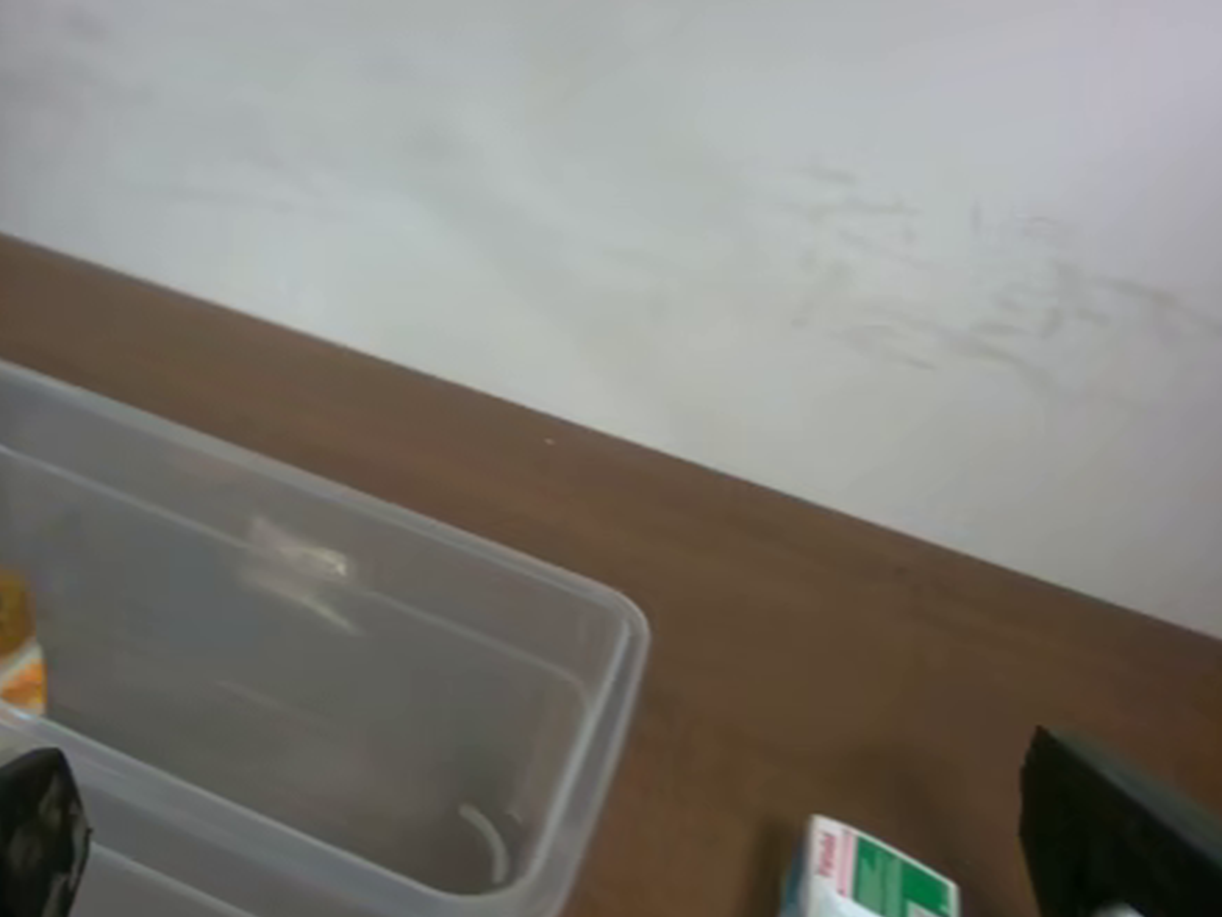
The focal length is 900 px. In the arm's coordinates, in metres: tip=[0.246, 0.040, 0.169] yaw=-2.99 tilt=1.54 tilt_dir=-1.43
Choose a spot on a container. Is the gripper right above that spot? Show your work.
Container: at (331, 698)
Going straight down, the gripper lands: below the picture
Gap right in the picture: about -0.032 m
Gap up in the picture: about 0.187 m
Picture right, in the arm's axes = (cos(yaw), sin(yaw)) = (cos(-2.99), sin(-2.99)) = (-0.989, -0.151)
Picture up, in the arm's axes = (-sin(yaw), cos(yaw)) = (0.151, -0.989)
Move = gap right * picture right + gap up * picture up = -0.032 * (-0.989, -0.151) + 0.187 * (0.151, -0.989) = (0.060, -0.180) m
Goal = tip + move = (0.246, 0.040) + (0.060, -0.180) = (0.306, -0.140) m
Distance to move = sqrt(0.060^2 + (-0.180)^2) = 0.190 m
Lined up (within 0.02 m)? 0.190 >= 0.02, so no
